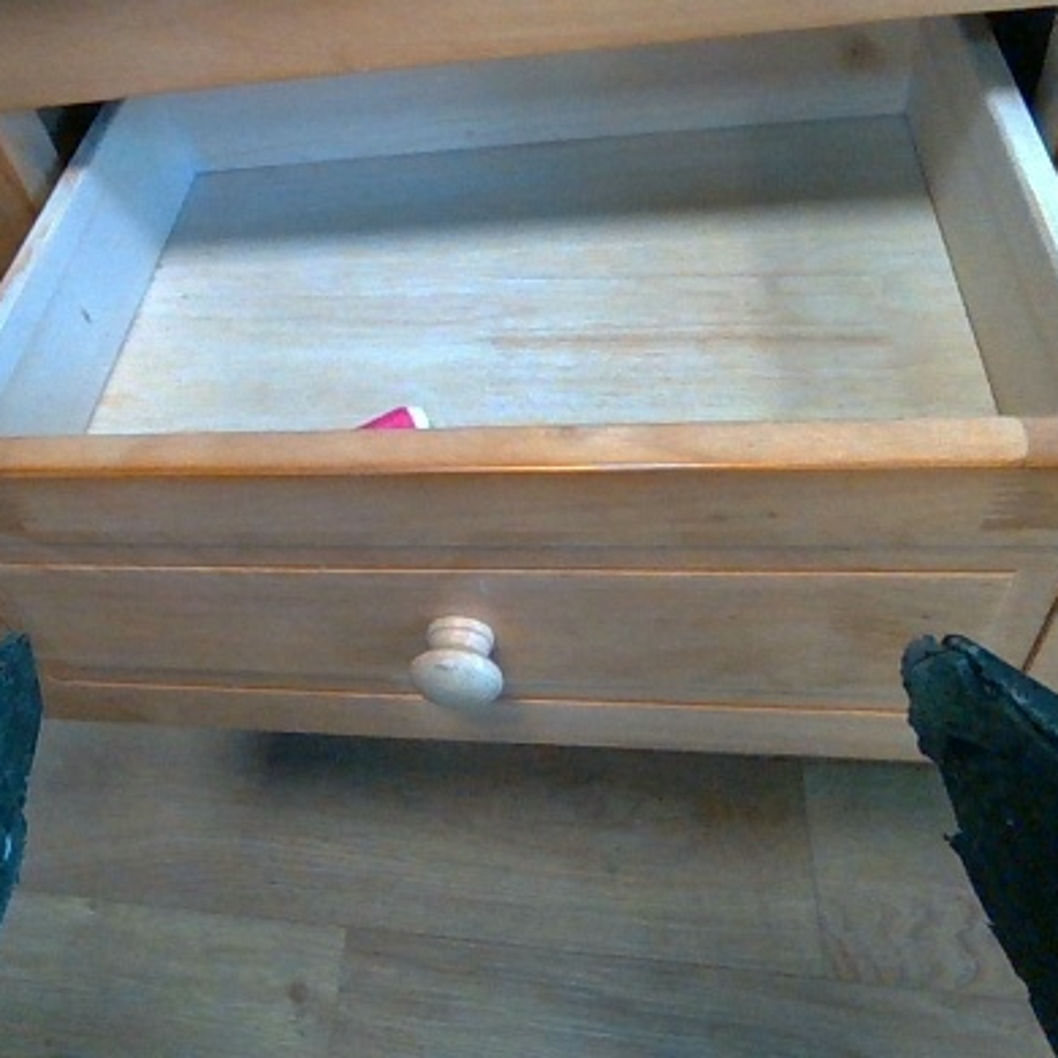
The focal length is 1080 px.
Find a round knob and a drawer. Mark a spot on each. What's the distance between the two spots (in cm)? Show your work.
Round knob: at (459, 676), depth ≈ 28.5 cm
Drawer: at (755, 332), depth ≈ 39.9 cm
Difference across the image ≈ 15.5 cm
Depth difference = 39.9 - 28.5 = 11.4 cm
Total distance = √(difference across the image² + depth difference²) = √(15.5² + 11.4²) = 19.2 cm
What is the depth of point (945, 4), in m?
0.321
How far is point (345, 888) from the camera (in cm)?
59.2
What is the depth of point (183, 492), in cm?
27.0
